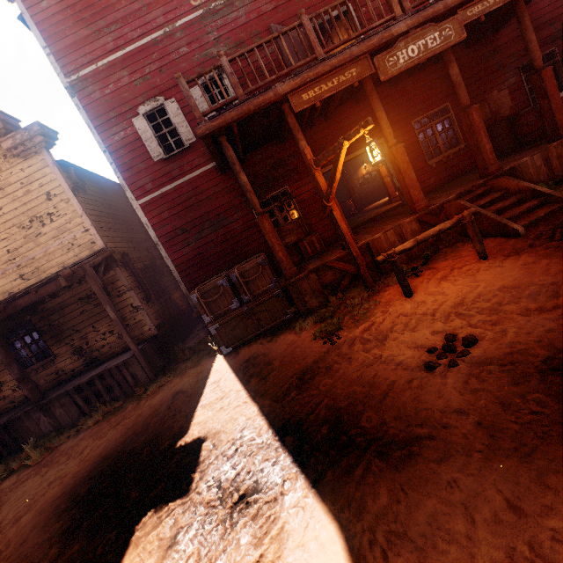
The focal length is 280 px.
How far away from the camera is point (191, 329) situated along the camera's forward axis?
42.1 ft

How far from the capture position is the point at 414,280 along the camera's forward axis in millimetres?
5727

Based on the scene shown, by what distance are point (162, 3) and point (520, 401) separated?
1236cm

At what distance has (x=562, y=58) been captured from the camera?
9.41 m

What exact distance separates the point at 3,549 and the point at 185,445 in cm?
278

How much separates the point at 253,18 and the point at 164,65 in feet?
10.1

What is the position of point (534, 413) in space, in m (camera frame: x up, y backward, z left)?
(-1.01, -2.15, -1.94)

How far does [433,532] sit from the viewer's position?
177 cm

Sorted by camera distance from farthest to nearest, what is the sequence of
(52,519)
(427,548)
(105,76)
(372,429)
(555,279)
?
(105,76), (52,519), (555,279), (372,429), (427,548)

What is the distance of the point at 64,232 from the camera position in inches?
352

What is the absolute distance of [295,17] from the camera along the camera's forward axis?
28.5 ft

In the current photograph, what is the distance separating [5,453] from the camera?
779cm

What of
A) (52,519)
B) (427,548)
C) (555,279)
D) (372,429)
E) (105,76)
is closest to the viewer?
(427,548)

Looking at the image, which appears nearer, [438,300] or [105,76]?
[438,300]

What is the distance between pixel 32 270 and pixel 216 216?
20.1 feet

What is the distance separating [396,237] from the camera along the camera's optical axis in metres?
6.85

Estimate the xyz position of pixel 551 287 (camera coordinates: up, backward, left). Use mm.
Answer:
(-70, -3438, -3292)

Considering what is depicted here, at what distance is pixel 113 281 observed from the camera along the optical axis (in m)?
9.23

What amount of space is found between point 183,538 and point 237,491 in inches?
23.1

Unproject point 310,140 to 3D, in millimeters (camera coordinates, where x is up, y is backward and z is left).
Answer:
(4612, -9195, -963)

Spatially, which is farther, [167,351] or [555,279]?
[167,351]

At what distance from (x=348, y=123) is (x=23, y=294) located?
10913 millimetres

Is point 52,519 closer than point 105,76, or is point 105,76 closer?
point 52,519
